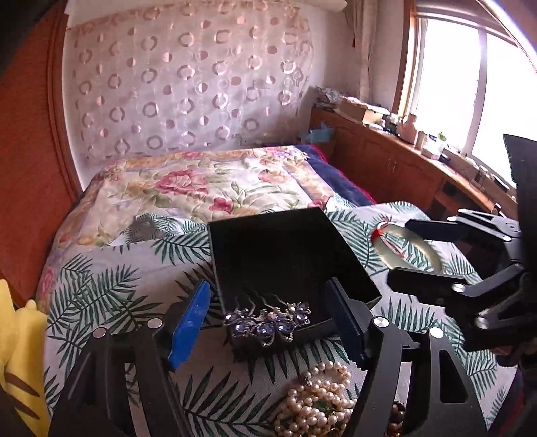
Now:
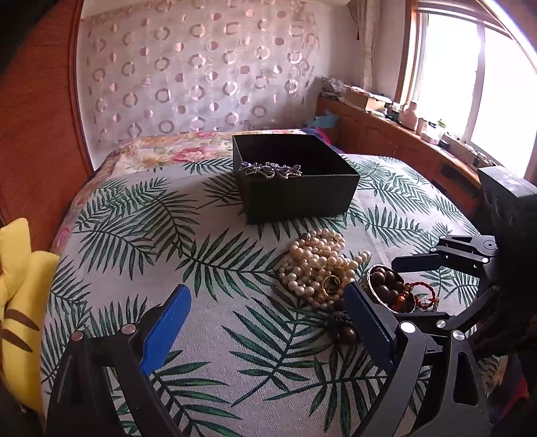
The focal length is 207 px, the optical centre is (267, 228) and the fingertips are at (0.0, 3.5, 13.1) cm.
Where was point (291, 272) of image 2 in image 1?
[287, 429]
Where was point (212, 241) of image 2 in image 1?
[196, 385]
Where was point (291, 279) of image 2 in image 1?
[287, 436]
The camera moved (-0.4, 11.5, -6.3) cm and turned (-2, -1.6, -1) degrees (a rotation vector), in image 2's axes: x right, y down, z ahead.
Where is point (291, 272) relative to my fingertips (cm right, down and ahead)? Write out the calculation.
In image 1: (287, 429)
Lens distortion: too large to triangulate
Estimated depth ≈ 16.7 cm
Right of the camera = (x - centre x) * depth / focal length = (291 - 267) * 16.7 / 207 = 1.9 cm
Down from the camera = (y - centre y) * depth / focal length = (272 - 228) * 16.7 / 207 = 3.5 cm
Offset = (right, down, depth) - fingertips = (1.9, 3.5, 16.7) - (0.0, 3.5, 13.1) = (1.9, 0.0, 3.6) cm
Is that point where the fingertips would close? no
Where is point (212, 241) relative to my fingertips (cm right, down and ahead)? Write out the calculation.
In image 1: (196, 385)
Lens distortion: too large to triangulate
Estimated depth ≈ 20.0 cm
Right of the camera ≈ -5.5 cm
Down from the camera ≈ 1.3 cm
Offset = (right, down, depth) - fingertips = (-5.5, 1.3, 20.0) - (0.0, 3.5, 13.1) = (-5.5, -2.2, 6.9) cm
Is that point where the fingertips would close? no
